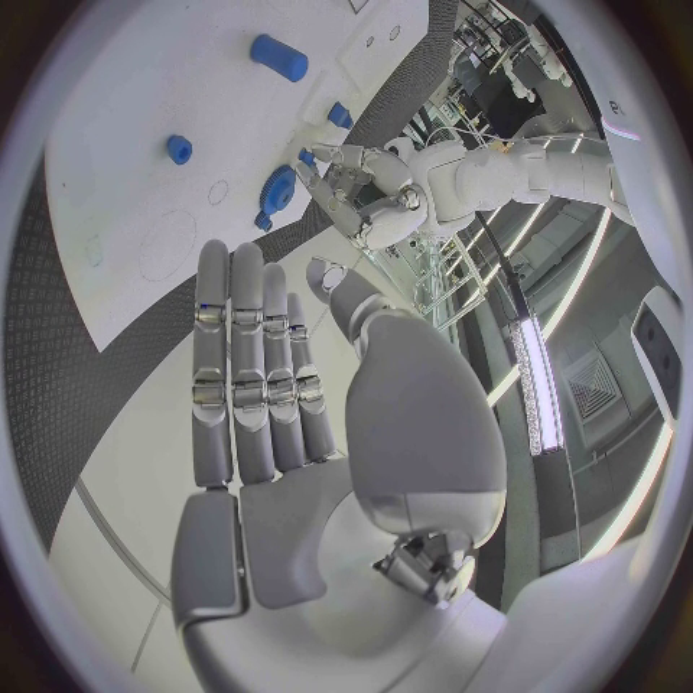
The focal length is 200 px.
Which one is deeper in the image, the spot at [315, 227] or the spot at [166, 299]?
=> The spot at [315, 227].
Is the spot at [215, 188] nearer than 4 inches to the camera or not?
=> No.
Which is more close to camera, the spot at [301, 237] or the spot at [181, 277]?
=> The spot at [181, 277].
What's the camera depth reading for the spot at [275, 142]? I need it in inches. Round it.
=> ~6 inches.
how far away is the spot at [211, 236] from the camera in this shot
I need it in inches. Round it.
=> ~7 inches.
